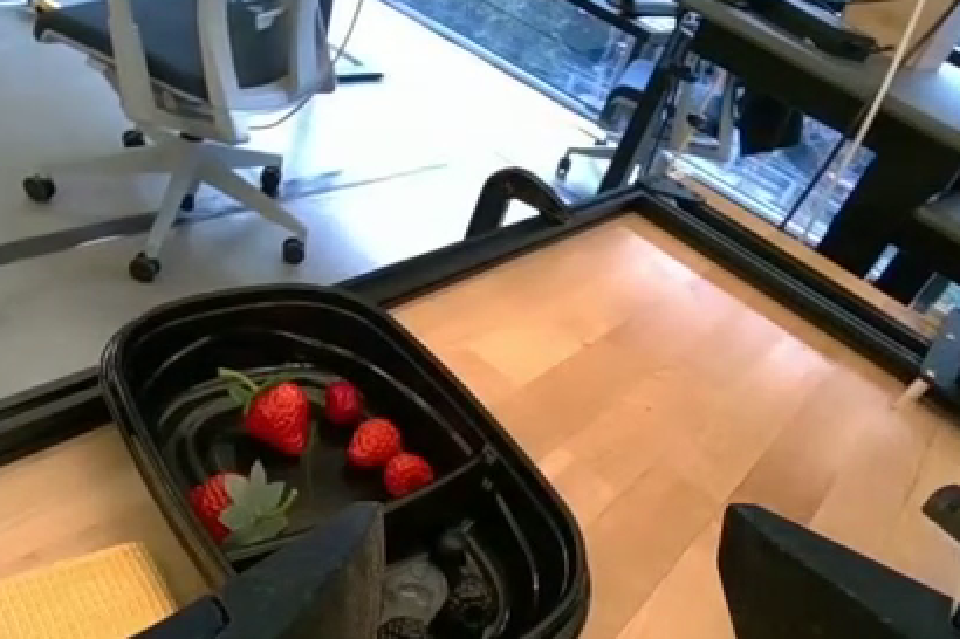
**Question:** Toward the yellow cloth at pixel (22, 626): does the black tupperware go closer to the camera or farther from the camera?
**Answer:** closer

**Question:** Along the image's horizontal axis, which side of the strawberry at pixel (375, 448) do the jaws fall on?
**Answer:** right

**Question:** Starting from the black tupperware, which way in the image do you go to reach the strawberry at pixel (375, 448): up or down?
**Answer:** down

